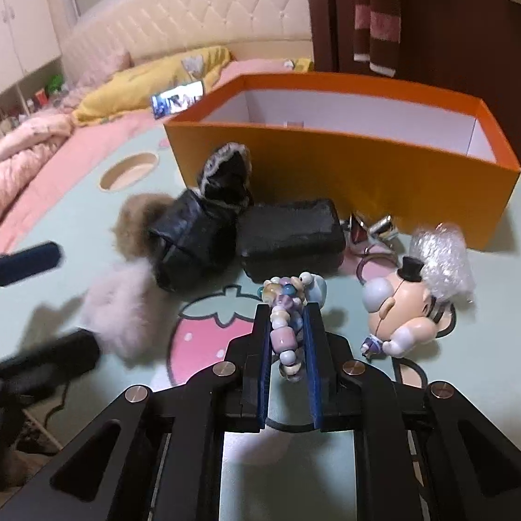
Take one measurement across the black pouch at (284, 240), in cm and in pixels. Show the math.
Real size ~ 5.7 cm
Opposite edges: (236, 246), (343, 234)
Apparent size = sqrt((343 - 236)**2 + (246 - 234)**2) = 108 px
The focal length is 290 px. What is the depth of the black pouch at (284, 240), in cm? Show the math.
Distance from the camera = focal length * real size / apparent size = 290 * 5.7 / 108 = 15.3 cm
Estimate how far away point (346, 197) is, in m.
0.177
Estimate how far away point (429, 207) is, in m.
0.157
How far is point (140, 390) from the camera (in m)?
0.065
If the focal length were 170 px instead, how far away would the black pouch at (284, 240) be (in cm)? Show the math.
Distance from the camera = focal length * real size / apparent size = 170 * 5.7 / 108 = 9.0 cm
